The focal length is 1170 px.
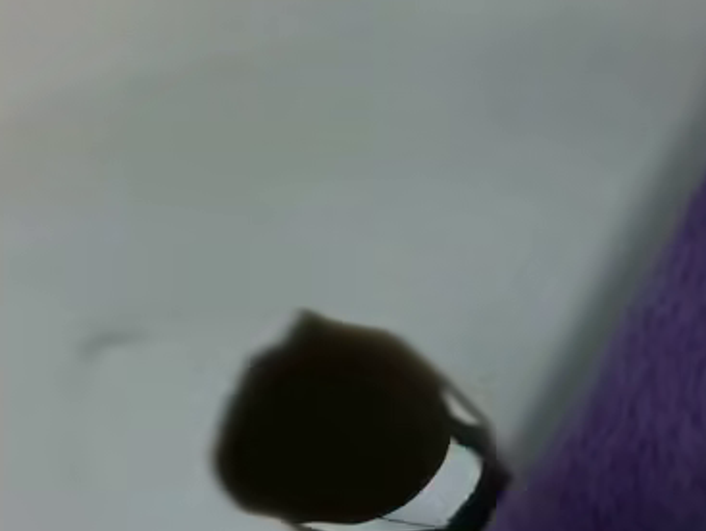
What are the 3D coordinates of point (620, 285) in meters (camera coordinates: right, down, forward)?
(0.043, 0.003, 0.190)

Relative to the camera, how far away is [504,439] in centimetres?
19.5

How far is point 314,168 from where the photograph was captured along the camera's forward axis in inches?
7.86

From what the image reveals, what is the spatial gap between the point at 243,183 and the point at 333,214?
0.66 inches

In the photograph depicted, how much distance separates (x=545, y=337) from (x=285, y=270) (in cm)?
4.6

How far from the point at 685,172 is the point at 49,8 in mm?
110

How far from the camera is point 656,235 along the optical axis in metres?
0.188

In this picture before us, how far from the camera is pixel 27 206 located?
0.686 ft

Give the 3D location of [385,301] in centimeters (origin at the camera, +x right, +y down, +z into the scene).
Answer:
(0.6, 0.6, 19.9)

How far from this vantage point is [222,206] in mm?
203

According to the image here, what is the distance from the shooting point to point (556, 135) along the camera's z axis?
0.191m

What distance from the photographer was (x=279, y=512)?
204 millimetres

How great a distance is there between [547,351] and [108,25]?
9.3cm

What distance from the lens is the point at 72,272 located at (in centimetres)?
20.9

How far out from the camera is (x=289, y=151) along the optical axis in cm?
20.0

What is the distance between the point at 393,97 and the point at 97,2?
53 mm

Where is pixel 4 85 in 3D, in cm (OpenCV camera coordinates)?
(-6.1, -3.1, 20.8)

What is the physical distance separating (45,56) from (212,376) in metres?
0.062
